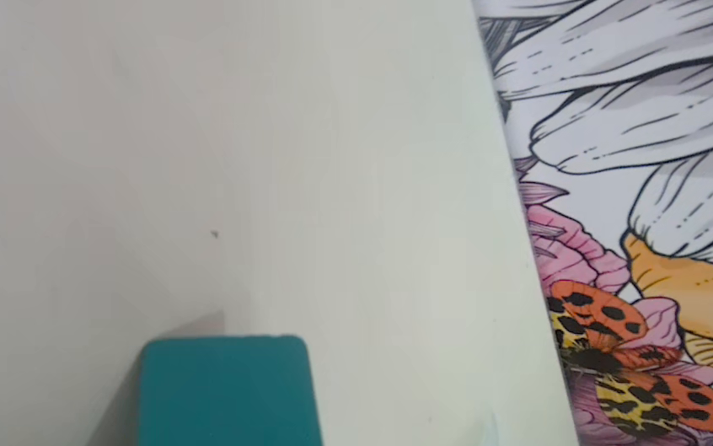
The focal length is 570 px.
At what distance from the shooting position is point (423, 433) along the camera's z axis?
0.194 metres

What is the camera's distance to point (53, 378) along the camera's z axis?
0.256 feet

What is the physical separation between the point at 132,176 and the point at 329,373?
0.076 meters

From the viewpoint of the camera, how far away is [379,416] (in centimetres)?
16.9

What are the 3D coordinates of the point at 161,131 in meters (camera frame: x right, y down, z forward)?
(-0.034, -0.015, 0.094)

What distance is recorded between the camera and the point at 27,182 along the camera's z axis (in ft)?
0.239

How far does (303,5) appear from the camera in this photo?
12.8 centimetres

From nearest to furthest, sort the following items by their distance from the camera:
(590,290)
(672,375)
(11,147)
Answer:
(11,147), (590,290), (672,375)

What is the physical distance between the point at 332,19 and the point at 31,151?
8.4cm

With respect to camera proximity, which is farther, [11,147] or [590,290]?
[590,290]

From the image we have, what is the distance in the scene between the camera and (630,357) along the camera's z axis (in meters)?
0.386

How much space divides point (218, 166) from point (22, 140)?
0.130 feet

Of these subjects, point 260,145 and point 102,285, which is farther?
point 260,145

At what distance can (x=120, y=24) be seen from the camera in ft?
0.280

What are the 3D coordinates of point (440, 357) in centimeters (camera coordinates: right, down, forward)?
(2.6, 4.2, 20.2)

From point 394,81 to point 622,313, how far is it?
0.829ft

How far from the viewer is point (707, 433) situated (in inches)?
16.27

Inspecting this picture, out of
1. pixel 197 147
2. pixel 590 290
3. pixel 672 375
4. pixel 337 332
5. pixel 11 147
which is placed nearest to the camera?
pixel 11 147

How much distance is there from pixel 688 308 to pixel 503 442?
0.453 ft

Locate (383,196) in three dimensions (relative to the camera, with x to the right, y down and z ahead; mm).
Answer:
(6, -7, 164)

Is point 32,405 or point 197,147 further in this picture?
point 197,147

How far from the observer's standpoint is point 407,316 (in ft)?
0.593
